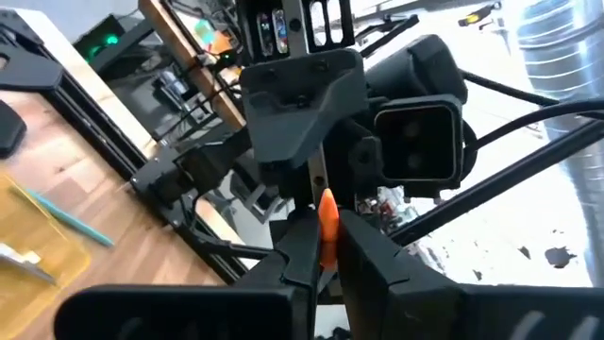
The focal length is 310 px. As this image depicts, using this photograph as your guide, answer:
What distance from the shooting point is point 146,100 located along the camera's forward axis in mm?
2321

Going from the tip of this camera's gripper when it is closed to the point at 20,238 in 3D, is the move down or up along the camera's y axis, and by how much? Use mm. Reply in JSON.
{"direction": "down", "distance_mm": 58}

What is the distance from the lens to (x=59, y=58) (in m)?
0.565

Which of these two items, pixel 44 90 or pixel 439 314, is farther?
pixel 44 90

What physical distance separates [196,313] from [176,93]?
273.3 centimetres

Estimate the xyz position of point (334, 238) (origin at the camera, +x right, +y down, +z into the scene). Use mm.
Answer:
(10, 21, 98)

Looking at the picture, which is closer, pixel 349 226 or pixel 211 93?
pixel 349 226

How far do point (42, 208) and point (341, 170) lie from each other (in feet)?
1.407

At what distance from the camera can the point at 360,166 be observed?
0.172 meters

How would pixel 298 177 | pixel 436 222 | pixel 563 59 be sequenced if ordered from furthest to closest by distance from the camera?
pixel 563 59
pixel 436 222
pixel 298 177

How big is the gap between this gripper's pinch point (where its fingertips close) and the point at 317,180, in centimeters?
6.3

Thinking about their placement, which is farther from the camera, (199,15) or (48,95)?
(199,15)

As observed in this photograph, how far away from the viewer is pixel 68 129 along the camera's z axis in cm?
50.8

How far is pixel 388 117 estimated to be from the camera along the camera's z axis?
0.179 metres

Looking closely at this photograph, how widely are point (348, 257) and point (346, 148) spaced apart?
99 mm

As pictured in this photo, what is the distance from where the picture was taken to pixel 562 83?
6.313 feet

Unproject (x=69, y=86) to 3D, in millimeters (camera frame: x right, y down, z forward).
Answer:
(-420, -154, 541)

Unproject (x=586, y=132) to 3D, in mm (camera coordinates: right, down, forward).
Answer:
(543, -76, 581)

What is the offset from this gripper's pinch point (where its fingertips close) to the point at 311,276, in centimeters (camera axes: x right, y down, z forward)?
(-0.8, 0.3, -4.6)

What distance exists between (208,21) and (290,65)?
7.420 feet

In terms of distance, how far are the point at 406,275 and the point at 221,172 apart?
536 mm

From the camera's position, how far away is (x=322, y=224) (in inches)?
3.82

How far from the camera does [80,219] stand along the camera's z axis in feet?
1.436

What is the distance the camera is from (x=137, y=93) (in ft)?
7.407

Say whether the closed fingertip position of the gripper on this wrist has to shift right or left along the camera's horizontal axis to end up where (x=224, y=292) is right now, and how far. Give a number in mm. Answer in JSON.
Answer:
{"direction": "left", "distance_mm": 19}

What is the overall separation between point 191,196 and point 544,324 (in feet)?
2.114

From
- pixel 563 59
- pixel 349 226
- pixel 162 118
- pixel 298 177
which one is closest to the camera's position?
pixel 349 226
